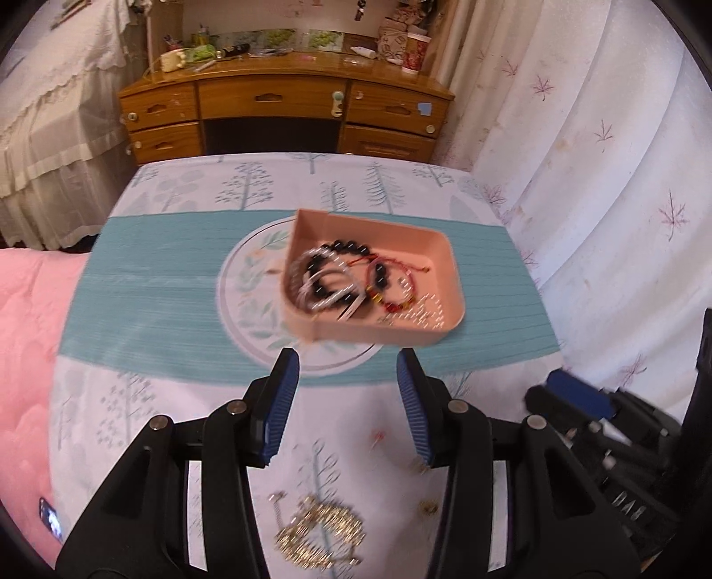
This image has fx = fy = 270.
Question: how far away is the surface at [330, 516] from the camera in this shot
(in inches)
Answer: Estimated at 6.5 in.

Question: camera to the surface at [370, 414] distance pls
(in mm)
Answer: The camera is 227 mm from the surface at [370, 414].

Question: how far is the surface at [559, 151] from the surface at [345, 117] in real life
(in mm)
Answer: Close to 655 mm.

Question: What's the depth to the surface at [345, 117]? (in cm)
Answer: It's roughly 78.6 cm from the lens.

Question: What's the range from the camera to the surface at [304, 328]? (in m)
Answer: It's about 0.235 m away.

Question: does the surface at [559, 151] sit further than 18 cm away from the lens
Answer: Yes.

